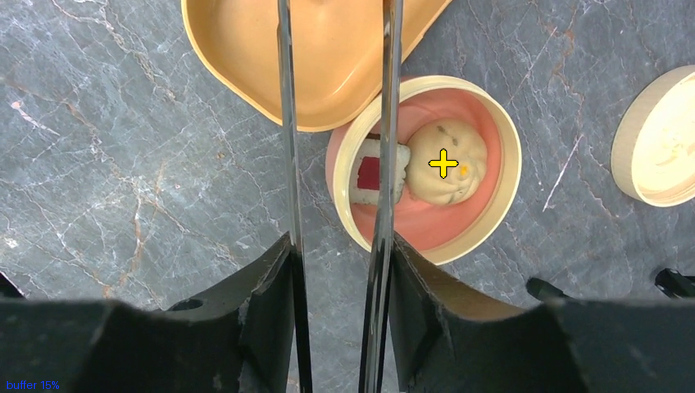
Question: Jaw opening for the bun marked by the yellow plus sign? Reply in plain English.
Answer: Around 0.049m across.

